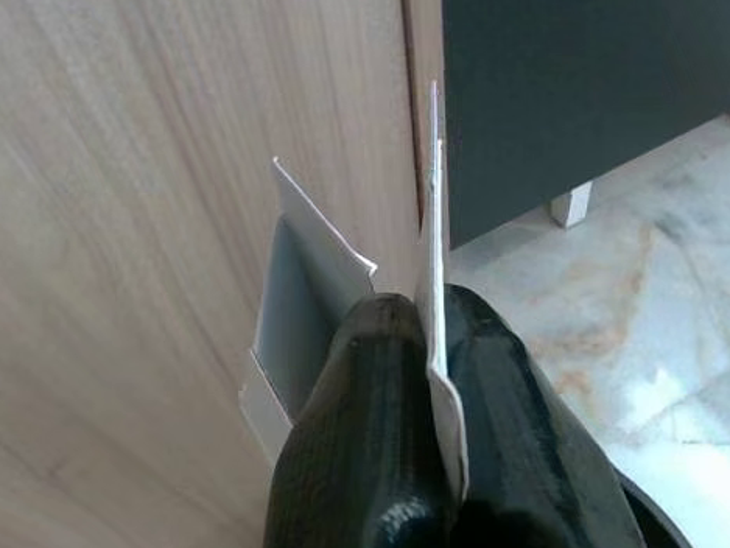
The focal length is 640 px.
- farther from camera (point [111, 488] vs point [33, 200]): Point [111, 488]
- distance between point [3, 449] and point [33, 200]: 6 inches
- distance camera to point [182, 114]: 10 inches
